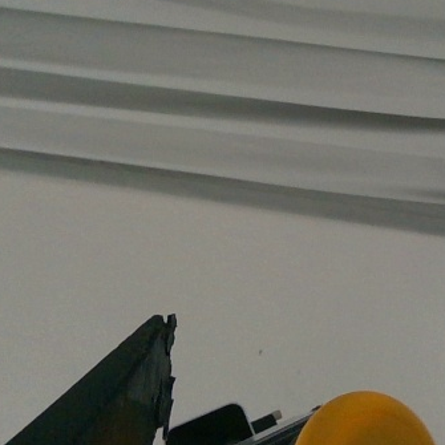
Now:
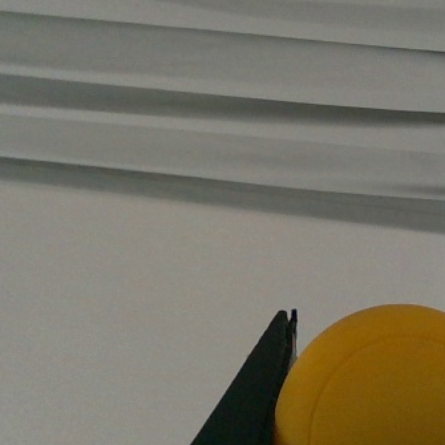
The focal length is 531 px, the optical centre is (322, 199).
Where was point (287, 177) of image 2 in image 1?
[303, 178]
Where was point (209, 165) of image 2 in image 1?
[227, 164]
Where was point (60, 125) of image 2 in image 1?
[86, 122]
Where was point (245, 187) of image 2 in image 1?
[261, 187]
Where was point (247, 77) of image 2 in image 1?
[271, 81]
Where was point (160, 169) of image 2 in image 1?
[179, 167]
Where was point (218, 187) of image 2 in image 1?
[235, 186]
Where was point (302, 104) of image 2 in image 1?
[322, 108]
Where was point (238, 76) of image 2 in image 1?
[263, 79]
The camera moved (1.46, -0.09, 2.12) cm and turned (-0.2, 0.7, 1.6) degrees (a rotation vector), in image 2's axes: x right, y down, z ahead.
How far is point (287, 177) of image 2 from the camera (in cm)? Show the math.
Match in image 1: (303, 178)
Lens distortion: small
Without the rotation = (303, 178) rotated by (0.2, -0.7, -1.6) degrees = (296, 177)
Shift in x = 296 − 287 = 9 px, too small to triangulate
Estimated depth ≈ 88.0 cm
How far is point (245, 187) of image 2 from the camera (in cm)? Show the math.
Match in image 1: (261, 187)
Lens distortion: small
Without the rotation = (261, 187) rotated by (0.2, -0.7, -1.6) degrees = (254, 187)
Shift in x = 254 − 245 = 9 px, too small to triangulate
Estimated depth ≈ 93.1 cm
